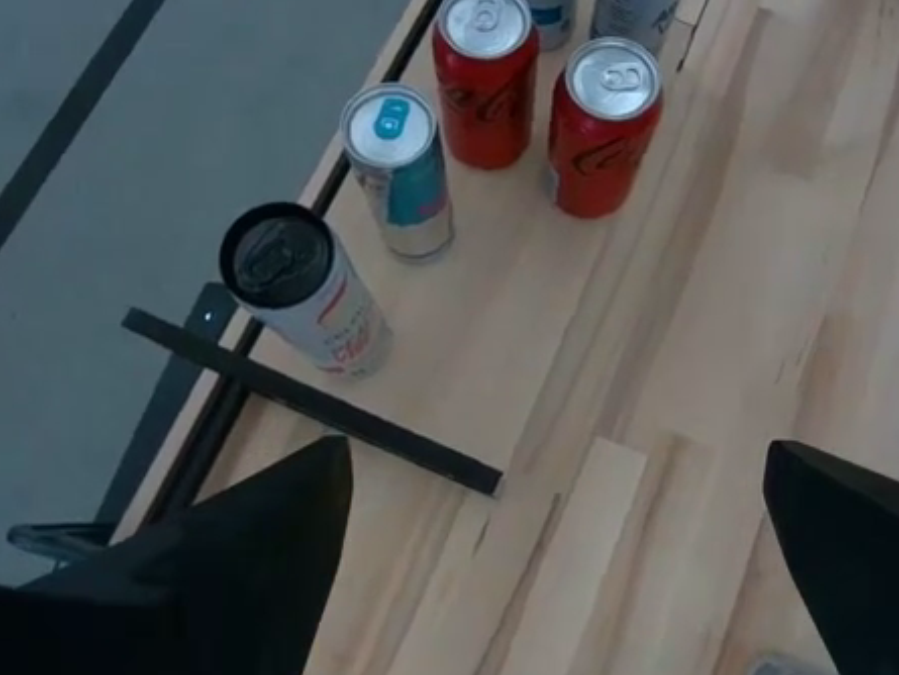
Input: How far is the blue-topped can located at (388, 120) displaced vertically from the end effector's aim, in the end effector frame? Report lengths in cm. Roughly is fine. Reply in plain English.
Output: In the wrist camera image, the vertical offset of the blue-topped can located at (388, 120) from the gripper's pointing line is 6 cm up.
Input: Using the camera on my hand, how far up or down is the red cola can located at (483, 33) from where I point? Report lengths in cm. Roughly is fine. Reply in plain English.
Output: In the wrist camera image, the vertical offset of the red cola can located at (483, 33) from the gripper's pointing line is 11 cm up.
Input: Left or right of the gripper: the blue-topped can located at (388, 120)? Reply in plain English.
Output: The lateral correction needed for the blue-topped can located at (388, 120) is to the left.
Input: I need to line up with the red cola can located at (483, 33). How far sideways? Report lengths in cm. Roughly is fine. Reply in plain English.
Output: Laterally, the red cola can located at (483, 33) lies away from the gripper tips by 3 cm to the left.
Input: How much does the wrist need to advance for the fingertips to be even with the red cola can located at (483, 33)? Report lengths in cm. Roughly is fine. Reply in plain English.
Output: Along the tool axis, the red cola can located at (483, 33) sits beyond the tool tip by 32 cm.
Input: tcp to the blue-topped can located at (388, 120) along the approach axis, how far
Report lengths in cm. Roughly is fine. Reply in plain English.
Output: Measured along the approach axis, the fingertips are short of the blue-topped can located at (388, 120) by 28 cm.
